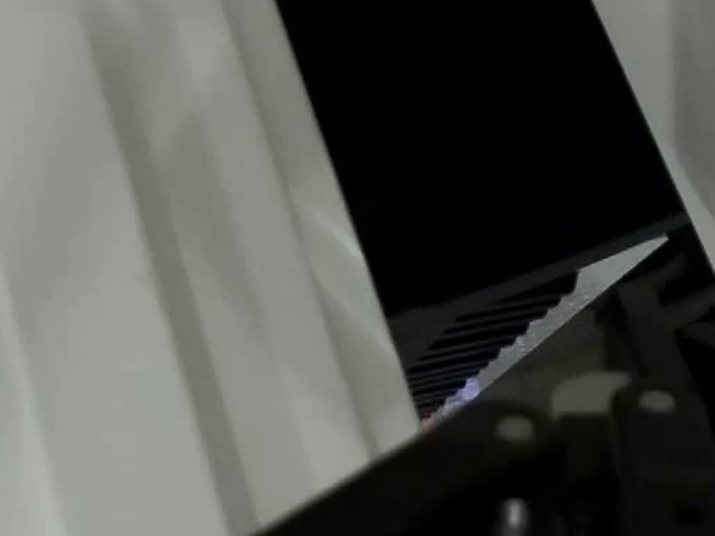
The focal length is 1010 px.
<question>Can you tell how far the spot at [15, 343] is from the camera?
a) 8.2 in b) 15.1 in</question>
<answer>a) 8.2 in</answer>
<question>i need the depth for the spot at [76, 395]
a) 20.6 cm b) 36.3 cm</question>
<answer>a) 20.6 cm</answer>
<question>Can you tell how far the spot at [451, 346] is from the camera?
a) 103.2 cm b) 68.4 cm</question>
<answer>b) 68.4 cm</answer>
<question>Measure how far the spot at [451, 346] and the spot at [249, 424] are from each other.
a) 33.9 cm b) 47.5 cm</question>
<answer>b) 47.5 cm</answer>
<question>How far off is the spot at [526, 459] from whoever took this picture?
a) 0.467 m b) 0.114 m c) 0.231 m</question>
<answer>b) 0.114 m</answer>
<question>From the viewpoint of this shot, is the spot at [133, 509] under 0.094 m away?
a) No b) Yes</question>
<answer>a) No</answer>
